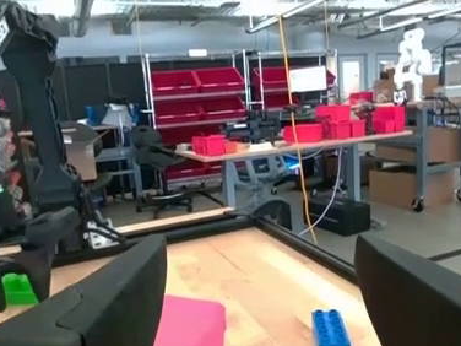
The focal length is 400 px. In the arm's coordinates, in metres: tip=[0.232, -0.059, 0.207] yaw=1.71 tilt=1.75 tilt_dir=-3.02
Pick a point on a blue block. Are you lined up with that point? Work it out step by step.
Blue block: at (331, 335)
Where the gripper would land if lowered straight down: below the image
Offset right in the image: about 0.083 m
Offset up in the image: about 0.269 m
Image right, in the arm's axes = (cos(yaw), sin(yaw)) = (cos(1.71), sin(1.71)) = (-0.139, 0.990)
Image up, in the arm's axes = (-sin(yaw), cos(yaw)) = (-0.990, -0.139)
Move = offset right * image right + offset up * image up = 0.083 * (-0.139, 0.990) + 0.269 * (-0.990, -0.139) = (-0.278, 0.045) m
Goal = tip + move = (0.232, -0.059) + (-0.278, 0.045) = (-0.046, -0.014) m
Distance to move = sqrt((-0.278)^2 + 0.045^2) = 0.282 m
Lined up (within 0.02 m)? 0.282 >= 0.02, so no
